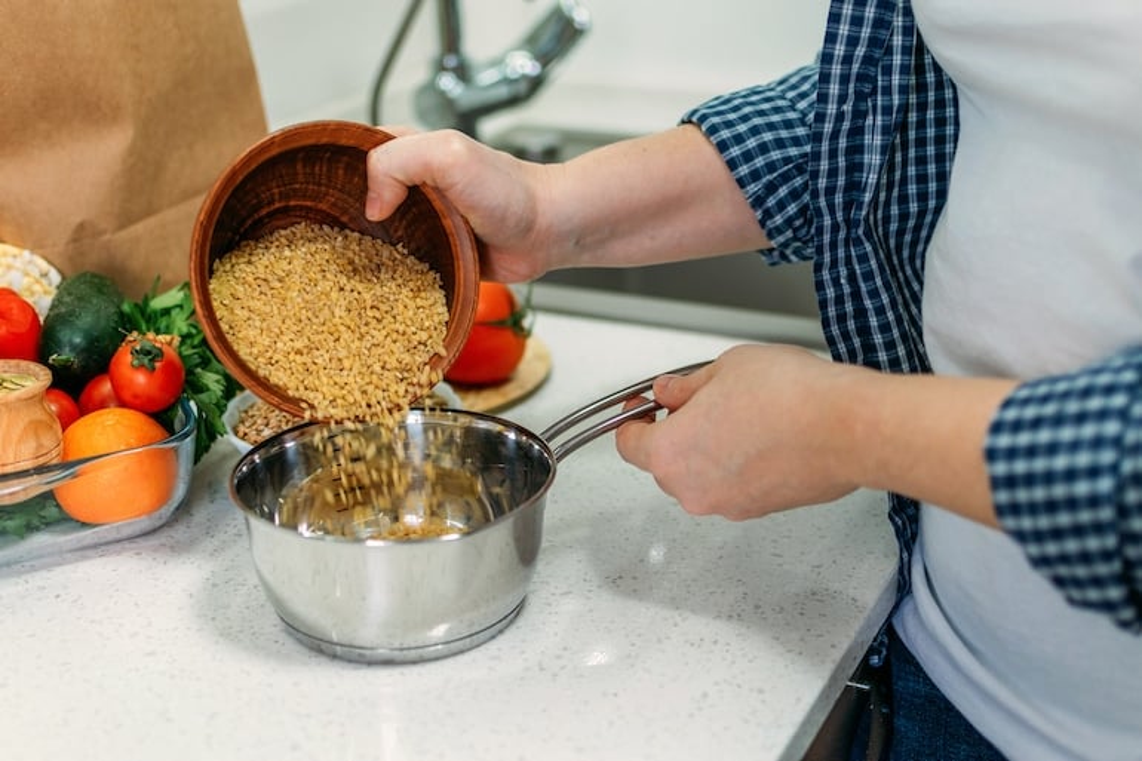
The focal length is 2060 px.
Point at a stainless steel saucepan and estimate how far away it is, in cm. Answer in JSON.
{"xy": [413, 573], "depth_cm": 96.5}
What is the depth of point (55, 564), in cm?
108.7
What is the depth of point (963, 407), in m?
0.884
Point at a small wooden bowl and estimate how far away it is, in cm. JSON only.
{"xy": [335, 202], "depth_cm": 112.5}
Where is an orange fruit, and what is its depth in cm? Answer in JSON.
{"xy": [119, 472], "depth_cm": 107.0}
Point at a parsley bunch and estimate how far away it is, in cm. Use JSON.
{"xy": [192, 355], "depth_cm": 117.0}
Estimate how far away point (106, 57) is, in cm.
118.3
